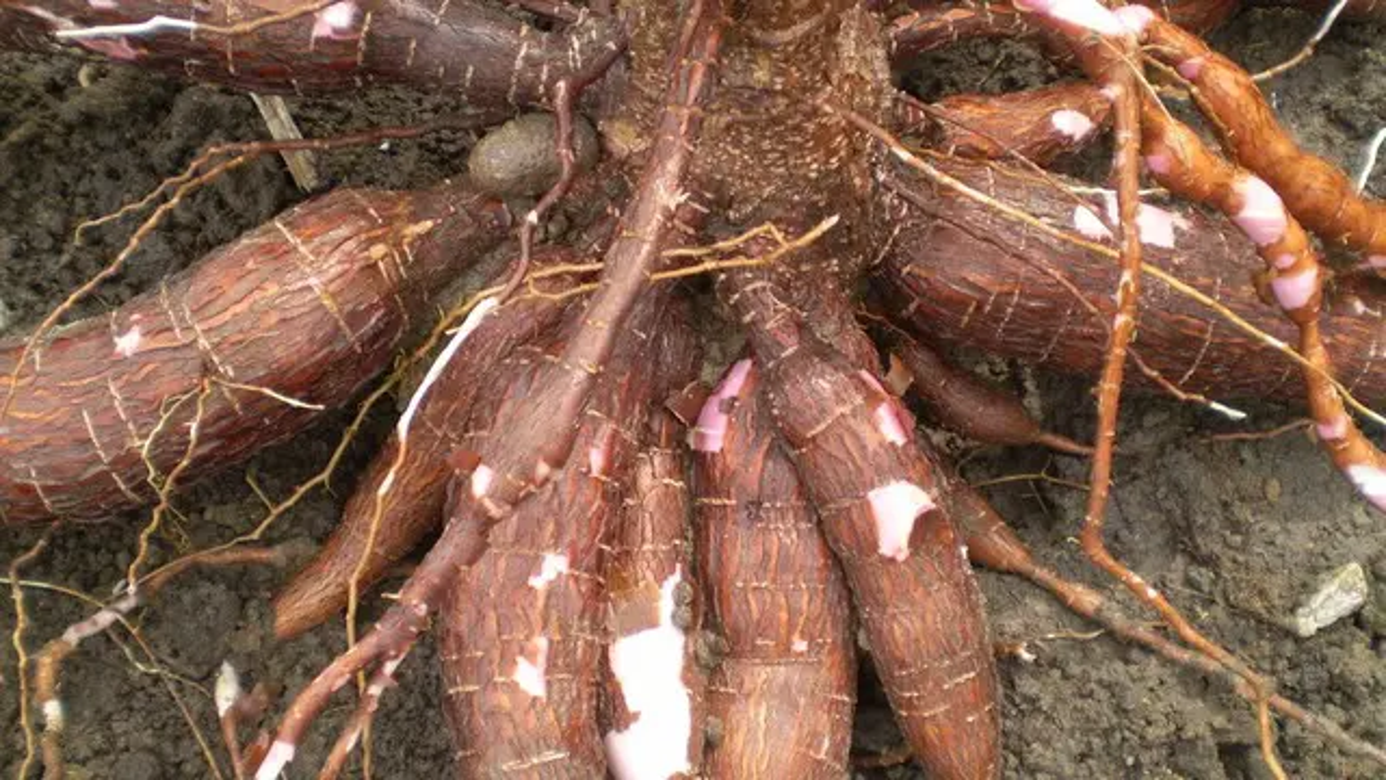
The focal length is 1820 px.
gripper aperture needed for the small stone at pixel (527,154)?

30 millimetres or so.

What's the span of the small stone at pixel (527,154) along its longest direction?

I'd guess 50 millimetres.

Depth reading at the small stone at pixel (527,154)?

It's about 678 millimetres away.

